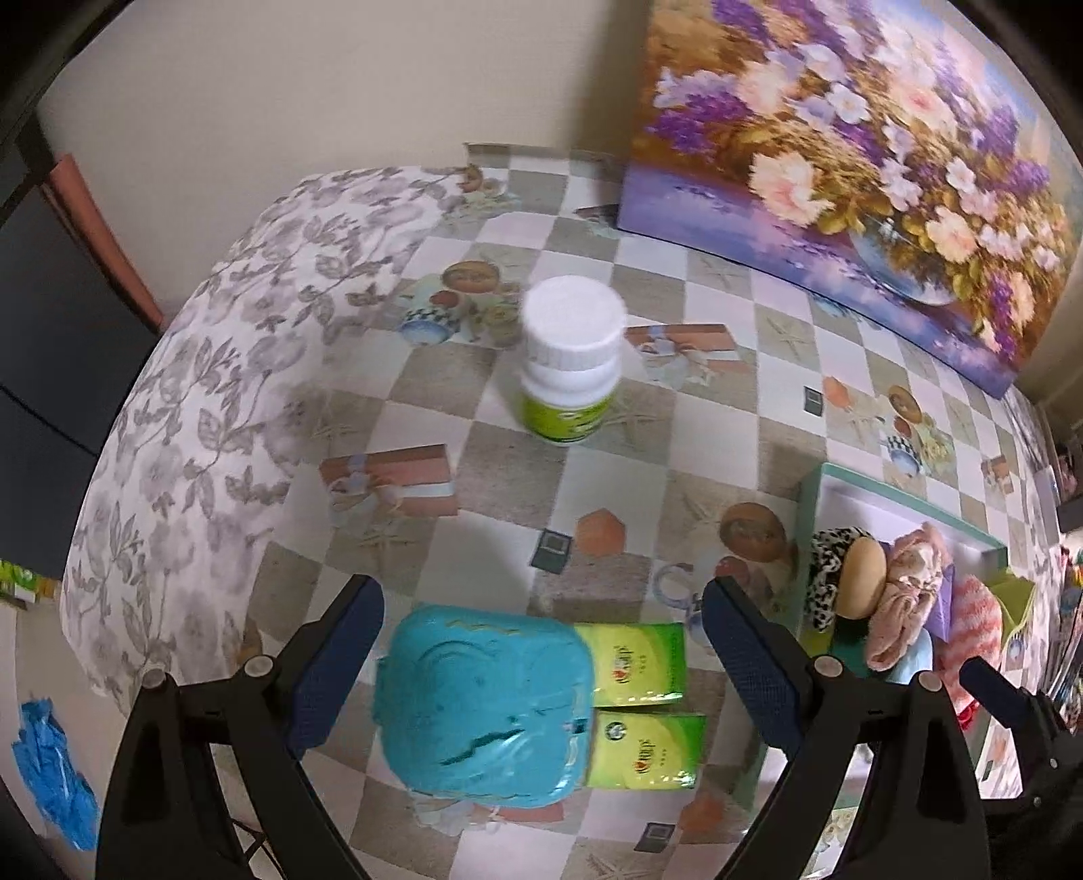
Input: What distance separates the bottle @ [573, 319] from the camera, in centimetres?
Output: roughly 18.2 cm
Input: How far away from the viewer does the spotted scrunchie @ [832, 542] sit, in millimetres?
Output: roughly 194 mm
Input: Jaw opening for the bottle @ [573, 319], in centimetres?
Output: roughly 4.8 cm
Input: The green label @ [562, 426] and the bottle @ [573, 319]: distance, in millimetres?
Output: roughly 68 mm
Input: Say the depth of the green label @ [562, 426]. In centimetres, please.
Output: roughly 23.3 cm
